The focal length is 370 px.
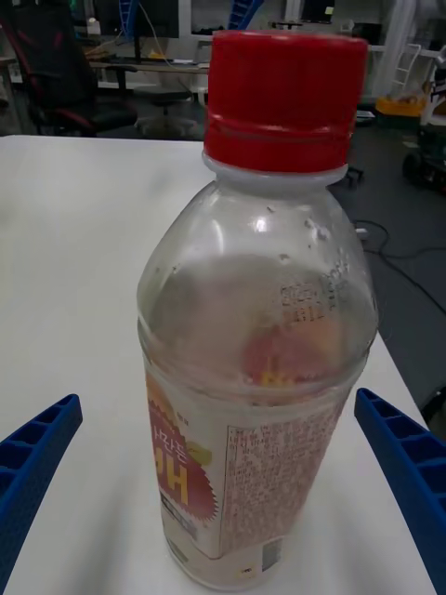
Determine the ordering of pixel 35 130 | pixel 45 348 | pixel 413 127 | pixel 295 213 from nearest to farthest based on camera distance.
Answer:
pixel 295 213 → pixel 45 348 → pixel 35 130 → pixel 413 127

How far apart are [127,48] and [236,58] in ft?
11.193

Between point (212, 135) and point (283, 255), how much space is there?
2.9 centimetres

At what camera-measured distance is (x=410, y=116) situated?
3.955 meters

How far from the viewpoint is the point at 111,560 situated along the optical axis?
6.94 inches

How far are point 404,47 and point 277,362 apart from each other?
4.770m

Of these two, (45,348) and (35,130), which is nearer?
(45,348)

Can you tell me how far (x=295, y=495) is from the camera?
12.7 cm

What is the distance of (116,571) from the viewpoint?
173 millimetres

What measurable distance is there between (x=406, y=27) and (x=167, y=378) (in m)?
4.733

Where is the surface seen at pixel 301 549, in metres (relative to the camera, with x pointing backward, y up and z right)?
(-0.183, -0.127, 0.040)

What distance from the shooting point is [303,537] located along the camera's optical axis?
18.7 cm

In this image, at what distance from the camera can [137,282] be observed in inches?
14.18

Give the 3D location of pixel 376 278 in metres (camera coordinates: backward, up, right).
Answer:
(-1.914, 0.110, 0.815)

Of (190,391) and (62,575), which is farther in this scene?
(62,575)

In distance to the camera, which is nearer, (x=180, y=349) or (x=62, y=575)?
(x=180, y=349)

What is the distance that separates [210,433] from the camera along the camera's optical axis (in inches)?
3.81

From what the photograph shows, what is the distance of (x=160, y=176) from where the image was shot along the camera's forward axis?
1.951ft

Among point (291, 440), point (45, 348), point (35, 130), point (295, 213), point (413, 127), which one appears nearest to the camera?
point (295, 213)

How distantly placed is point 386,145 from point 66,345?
165.40 inches

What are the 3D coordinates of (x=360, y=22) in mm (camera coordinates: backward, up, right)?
(-3726, 2850, 1424)

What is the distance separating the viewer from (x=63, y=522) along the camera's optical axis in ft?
0.619

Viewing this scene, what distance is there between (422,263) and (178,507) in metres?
2.222
